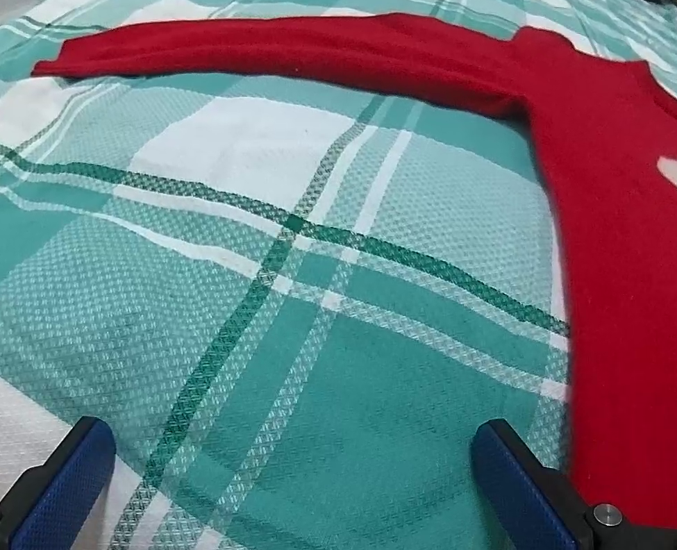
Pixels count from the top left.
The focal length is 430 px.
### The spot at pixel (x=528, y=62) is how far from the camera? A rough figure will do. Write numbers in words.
Two hundred sixty-five millimetres

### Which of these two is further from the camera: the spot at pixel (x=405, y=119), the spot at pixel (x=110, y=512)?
The spot at pixel (x=405, y=119)

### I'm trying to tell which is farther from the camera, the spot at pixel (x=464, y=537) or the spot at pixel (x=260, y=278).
The spot at pixel (x=260, y=278)

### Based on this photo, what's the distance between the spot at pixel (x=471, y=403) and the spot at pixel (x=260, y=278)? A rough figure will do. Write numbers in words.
Seventy-one millimetres

